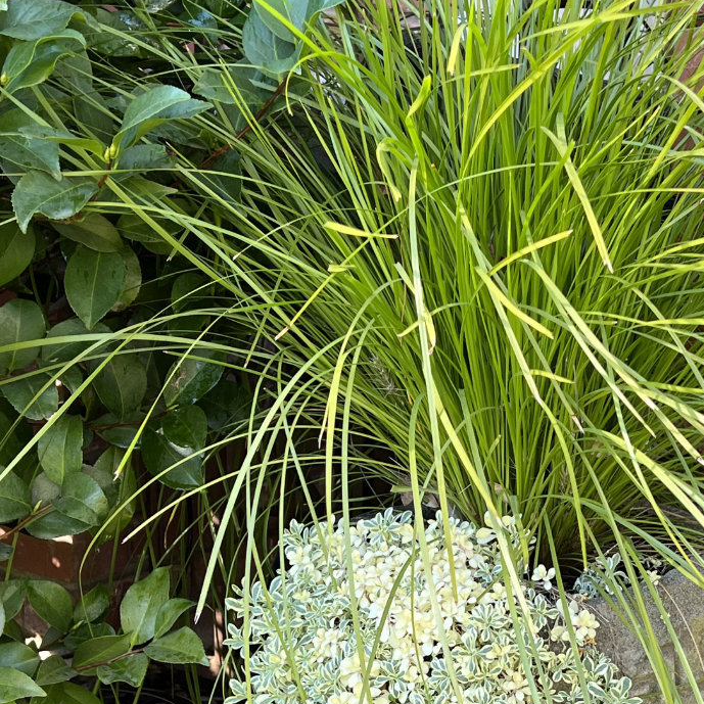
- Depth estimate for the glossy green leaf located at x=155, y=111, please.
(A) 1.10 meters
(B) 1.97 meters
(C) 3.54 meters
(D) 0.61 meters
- A
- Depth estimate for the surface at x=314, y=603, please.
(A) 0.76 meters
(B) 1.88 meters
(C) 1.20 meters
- C
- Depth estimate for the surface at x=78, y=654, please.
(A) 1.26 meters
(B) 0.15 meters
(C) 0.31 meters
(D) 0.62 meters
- A
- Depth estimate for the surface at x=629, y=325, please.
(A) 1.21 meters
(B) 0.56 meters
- A
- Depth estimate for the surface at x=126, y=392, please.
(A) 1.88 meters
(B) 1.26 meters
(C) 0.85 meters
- B
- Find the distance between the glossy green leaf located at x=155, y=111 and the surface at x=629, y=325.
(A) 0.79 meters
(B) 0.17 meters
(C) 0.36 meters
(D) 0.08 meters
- C
